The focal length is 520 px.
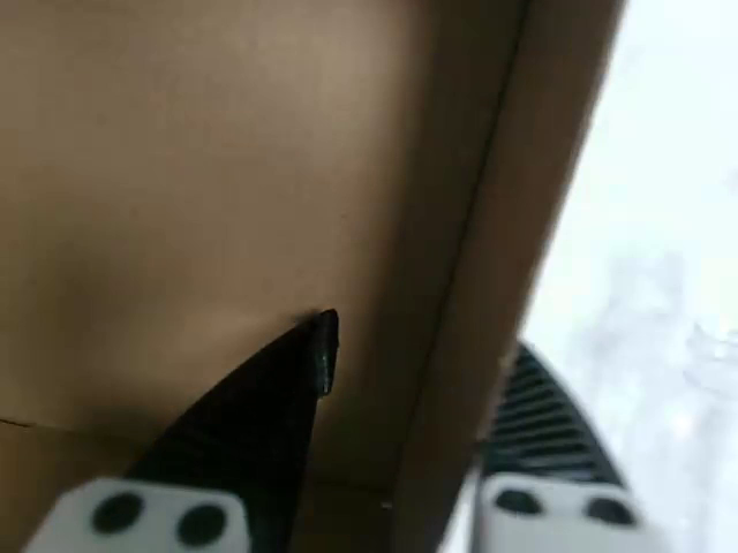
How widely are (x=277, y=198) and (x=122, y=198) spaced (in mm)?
38

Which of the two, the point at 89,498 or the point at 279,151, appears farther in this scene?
the point at 279,151

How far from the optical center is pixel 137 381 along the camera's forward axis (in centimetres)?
14.2

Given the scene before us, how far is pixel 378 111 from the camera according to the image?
119mm

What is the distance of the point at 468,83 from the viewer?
11.7 centimetres

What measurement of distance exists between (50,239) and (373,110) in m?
0.086

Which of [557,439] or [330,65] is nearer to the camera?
[557,439]

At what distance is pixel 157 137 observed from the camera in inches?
4.82

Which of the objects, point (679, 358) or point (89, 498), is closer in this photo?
point (89, 498)

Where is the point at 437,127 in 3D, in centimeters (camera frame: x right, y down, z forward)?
(1.3, -3.5, 12.0)

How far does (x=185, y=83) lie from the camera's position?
0.119 metres

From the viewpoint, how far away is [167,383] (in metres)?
0.142

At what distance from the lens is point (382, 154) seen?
0.402 ft

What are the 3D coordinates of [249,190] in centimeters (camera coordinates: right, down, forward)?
(-3.2, -2.1, 12.6)

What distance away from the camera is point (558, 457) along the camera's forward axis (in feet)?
0.287

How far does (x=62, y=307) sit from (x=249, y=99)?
0.240 feet

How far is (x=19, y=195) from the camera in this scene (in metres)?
0.127

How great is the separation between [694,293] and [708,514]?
66 millimetres

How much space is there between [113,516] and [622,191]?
11.8cm

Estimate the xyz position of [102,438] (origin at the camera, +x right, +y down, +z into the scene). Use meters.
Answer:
(-0.078, 0.045, 0.146)

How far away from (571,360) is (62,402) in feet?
0.450
